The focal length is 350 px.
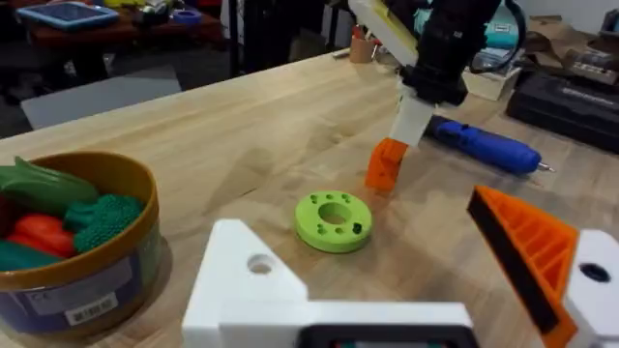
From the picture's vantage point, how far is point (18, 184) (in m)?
0.288

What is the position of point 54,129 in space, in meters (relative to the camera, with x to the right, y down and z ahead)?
(-0.377, -0.072, 0.526)

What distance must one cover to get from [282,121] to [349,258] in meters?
0.315

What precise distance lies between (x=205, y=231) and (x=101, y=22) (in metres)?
1.433

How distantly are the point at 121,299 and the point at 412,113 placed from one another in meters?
0.339

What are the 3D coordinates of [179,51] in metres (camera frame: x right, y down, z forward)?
(-1.132, -1.120, 3.133)

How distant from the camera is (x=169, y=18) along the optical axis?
63.45 inches

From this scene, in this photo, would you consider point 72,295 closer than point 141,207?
Yes

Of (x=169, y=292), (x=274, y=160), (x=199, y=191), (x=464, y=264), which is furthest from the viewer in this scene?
(x=274, y=160)

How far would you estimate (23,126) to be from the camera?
1899 mm

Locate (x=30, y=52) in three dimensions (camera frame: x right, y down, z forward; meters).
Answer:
(-1.287, -0.582, 1.640)

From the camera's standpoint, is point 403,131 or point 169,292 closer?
point 169,292

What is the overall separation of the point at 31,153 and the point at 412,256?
507 mm

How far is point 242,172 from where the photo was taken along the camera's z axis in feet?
1.584

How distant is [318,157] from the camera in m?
0.533

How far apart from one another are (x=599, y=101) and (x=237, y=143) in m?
0.696

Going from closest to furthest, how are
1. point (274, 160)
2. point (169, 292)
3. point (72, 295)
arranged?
1. point (72, 295)
2. point (169, 292)
3. point (274, 160)

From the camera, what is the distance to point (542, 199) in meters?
0.496

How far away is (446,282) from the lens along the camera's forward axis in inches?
14.20

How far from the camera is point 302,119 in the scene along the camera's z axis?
2.067ft

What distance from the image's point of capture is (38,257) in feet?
0.879

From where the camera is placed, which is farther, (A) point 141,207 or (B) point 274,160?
(B) point 274,160

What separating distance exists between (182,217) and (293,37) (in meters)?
2.106
